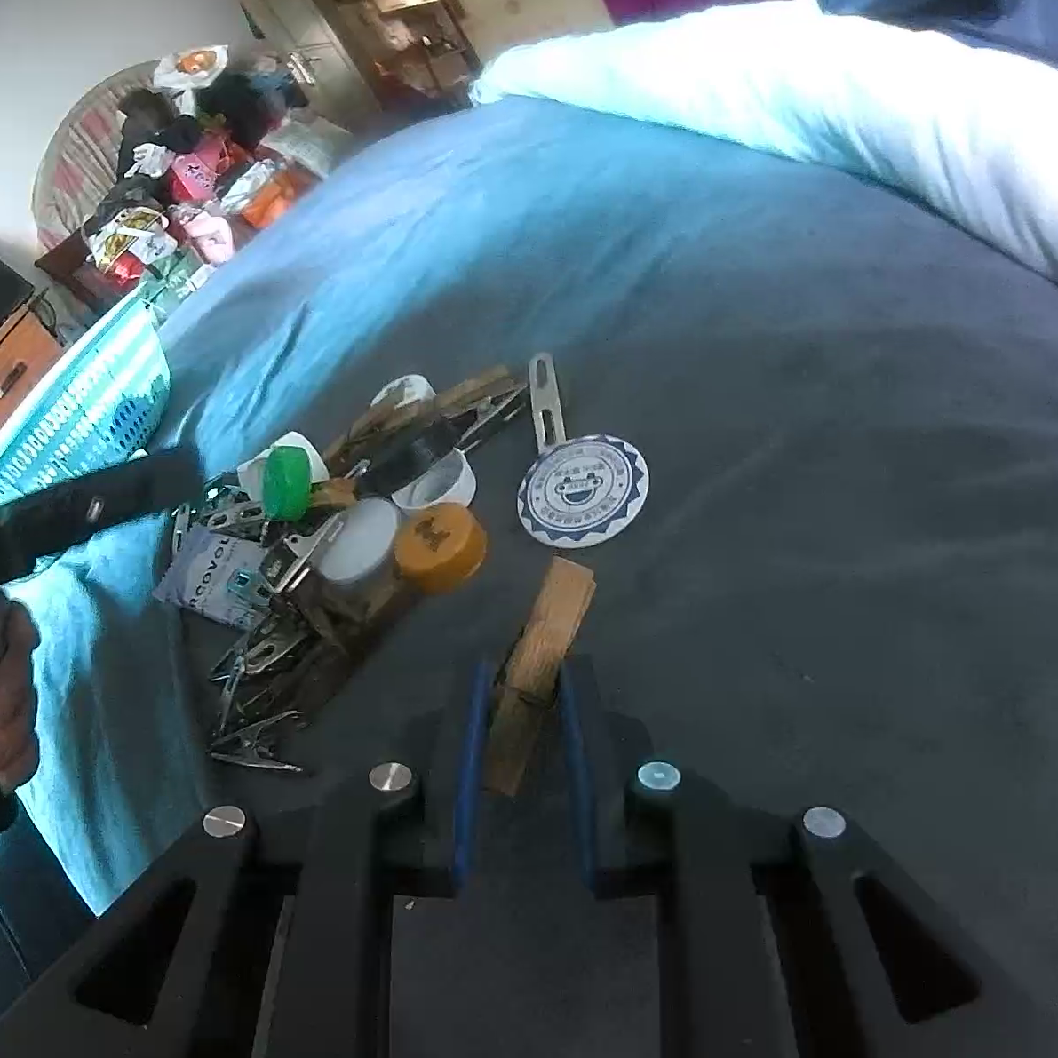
Could you tell me the width of the orange cap near (442,544), in inches? Reply in plain English.
=> Maybe 1.2 in.
What's the range from the camera to the orange cap near (442,544), in inches? Reply in plain English.
=> 7.0 in from the camera.
Quick check: width of the round badge near (585,488), in inches? Reply in plain English.
=> Somewhere near 1.8 in.
